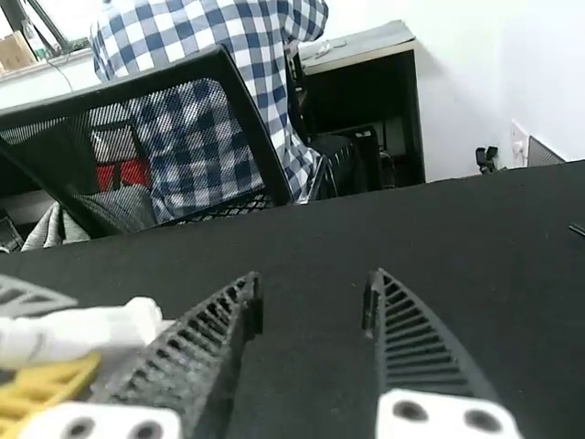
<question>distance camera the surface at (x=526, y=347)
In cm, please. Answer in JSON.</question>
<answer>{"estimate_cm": 24.0}</answer>
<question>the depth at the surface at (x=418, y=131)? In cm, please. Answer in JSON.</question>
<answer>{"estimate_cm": 115.3}</answer>
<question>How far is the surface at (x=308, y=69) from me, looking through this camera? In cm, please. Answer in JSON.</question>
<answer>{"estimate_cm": 101.8}</answer>
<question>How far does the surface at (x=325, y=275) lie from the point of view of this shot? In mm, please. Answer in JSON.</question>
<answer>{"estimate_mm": 333}</answer>
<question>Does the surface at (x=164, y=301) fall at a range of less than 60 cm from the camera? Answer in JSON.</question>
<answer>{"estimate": true}</answer>
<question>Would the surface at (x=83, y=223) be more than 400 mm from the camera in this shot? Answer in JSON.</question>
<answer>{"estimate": true}</answer>
